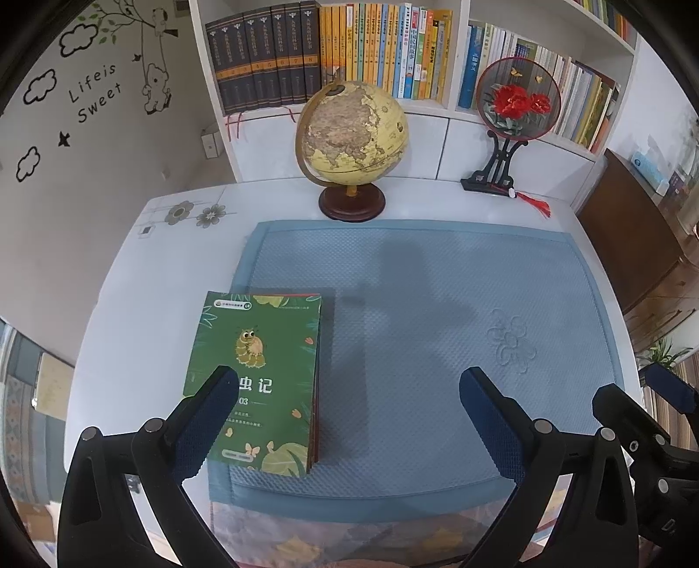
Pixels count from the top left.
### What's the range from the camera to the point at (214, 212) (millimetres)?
553 millimetres

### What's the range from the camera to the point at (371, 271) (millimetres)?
441 millimetres

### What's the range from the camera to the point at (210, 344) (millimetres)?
309 millimetres

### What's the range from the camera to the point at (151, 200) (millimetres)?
612 millimetres

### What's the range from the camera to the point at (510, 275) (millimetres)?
435 millimetres

